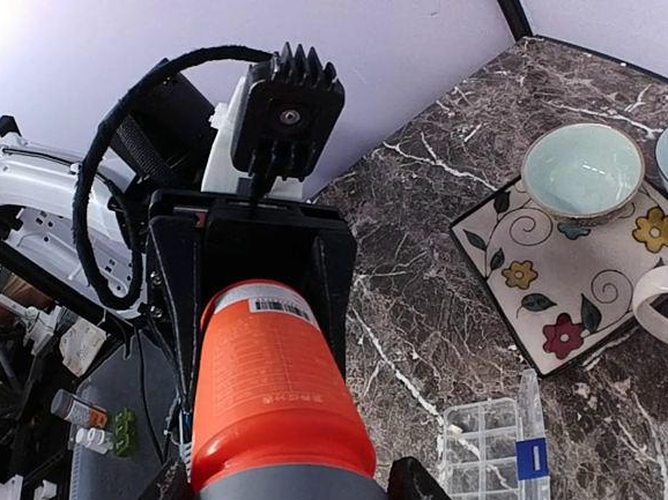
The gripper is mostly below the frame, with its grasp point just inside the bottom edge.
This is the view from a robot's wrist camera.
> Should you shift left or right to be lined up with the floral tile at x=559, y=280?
Right
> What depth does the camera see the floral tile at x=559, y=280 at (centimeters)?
Roughly 30.5 centimetres
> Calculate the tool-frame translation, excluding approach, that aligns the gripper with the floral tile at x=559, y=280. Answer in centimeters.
24.4 centimetres right, 4.5 centimetres down
